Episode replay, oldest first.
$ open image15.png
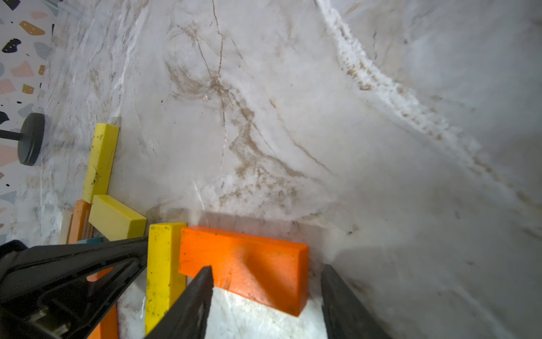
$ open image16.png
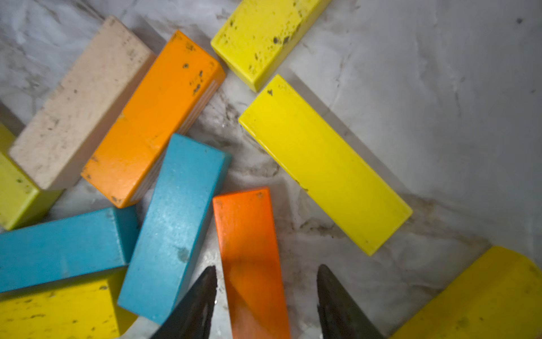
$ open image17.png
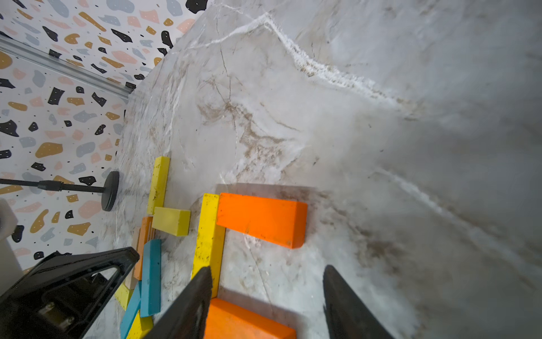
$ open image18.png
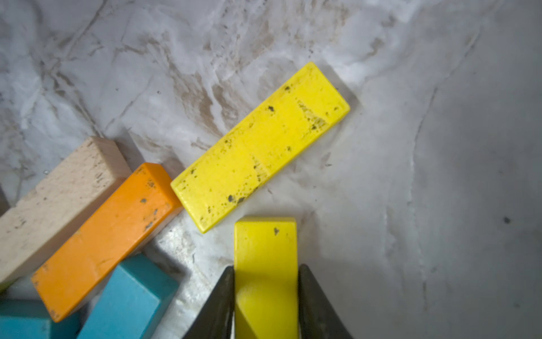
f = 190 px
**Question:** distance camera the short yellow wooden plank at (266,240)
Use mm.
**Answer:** about 84 millimetres

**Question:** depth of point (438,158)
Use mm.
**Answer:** about 92 millimetres

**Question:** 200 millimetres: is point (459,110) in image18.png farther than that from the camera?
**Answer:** no

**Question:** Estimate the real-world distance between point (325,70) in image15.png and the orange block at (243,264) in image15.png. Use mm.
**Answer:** about 114 millimetres

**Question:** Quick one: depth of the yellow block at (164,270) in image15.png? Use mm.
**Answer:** about 138 millimetres

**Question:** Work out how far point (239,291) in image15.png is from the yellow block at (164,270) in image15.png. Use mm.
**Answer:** about 69 millimetres

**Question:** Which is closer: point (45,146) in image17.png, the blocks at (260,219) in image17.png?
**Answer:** the blocks at (260,219) in image17.png

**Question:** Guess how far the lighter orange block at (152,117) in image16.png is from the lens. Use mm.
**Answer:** about 95 millimetres

